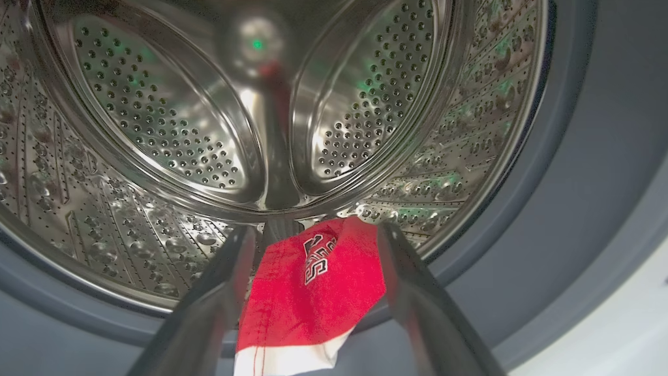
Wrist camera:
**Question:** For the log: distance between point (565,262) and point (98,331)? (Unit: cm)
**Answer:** Best guess: 24.3cm.

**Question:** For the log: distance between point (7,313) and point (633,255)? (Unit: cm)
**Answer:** Best guess: 27.3cm.

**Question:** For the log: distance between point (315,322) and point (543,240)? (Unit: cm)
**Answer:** Best guess: 12.7cm.

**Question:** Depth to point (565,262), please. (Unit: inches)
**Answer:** 5.4in, roughly.

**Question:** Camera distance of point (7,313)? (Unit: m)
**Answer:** Roughly 0.142m.

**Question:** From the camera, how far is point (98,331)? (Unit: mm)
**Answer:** It's about 178mm away.

